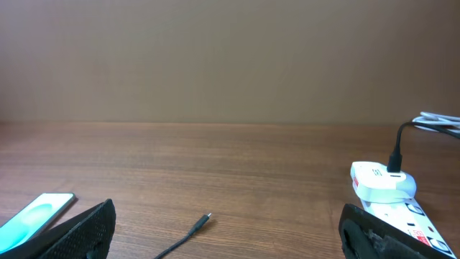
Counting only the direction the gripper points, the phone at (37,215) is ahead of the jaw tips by 19.8 cm.
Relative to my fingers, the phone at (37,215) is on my left.
